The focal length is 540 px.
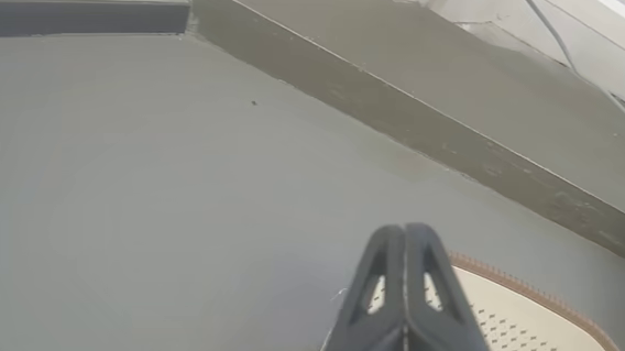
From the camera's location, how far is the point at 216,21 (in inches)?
30.39

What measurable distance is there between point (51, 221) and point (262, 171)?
0.765ft

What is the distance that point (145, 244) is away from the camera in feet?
1.90

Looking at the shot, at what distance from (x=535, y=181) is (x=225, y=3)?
513 mm

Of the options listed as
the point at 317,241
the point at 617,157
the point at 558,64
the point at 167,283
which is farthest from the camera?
the point at 558,64

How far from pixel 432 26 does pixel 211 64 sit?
0.37m

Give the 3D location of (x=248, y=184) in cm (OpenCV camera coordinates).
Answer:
(-7.3, 1.1, 66.8)

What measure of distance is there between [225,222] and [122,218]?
10.3 centimetres

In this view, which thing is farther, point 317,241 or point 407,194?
point 407,194

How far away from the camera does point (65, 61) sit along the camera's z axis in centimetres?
70.0

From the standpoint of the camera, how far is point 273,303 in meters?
0.58

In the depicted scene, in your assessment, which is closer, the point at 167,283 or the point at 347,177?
the point at 167,283

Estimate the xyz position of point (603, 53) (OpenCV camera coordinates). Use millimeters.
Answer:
(579, -249, 990)

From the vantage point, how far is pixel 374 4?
2.857ft

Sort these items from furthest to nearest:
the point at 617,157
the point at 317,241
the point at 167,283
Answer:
1. the point at 617,157
2. the point at 317,241
3. the point at 167,283

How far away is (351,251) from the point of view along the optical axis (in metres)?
0.65

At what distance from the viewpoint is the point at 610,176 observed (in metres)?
0.81

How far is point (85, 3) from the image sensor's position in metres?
0.70

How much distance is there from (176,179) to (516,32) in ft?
2.36

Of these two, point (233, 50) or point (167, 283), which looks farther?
point (233, 50)

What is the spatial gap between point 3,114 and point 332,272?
38.8cm

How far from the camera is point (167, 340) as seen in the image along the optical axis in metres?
0.53

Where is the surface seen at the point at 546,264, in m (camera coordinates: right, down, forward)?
(0.351, 0.134, 0.752)
